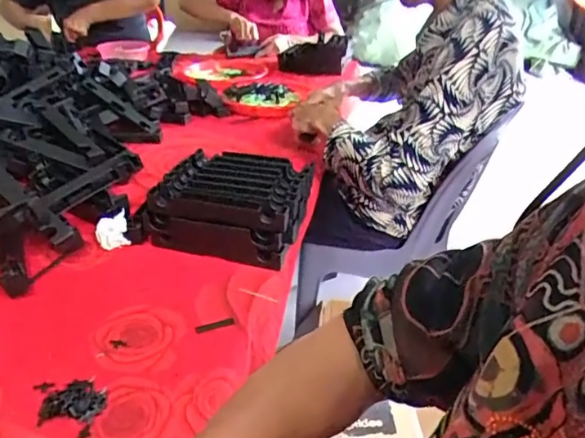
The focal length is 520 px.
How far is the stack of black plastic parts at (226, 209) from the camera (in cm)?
78.8
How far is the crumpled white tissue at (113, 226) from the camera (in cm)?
75.2
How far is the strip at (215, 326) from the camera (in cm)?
61.5
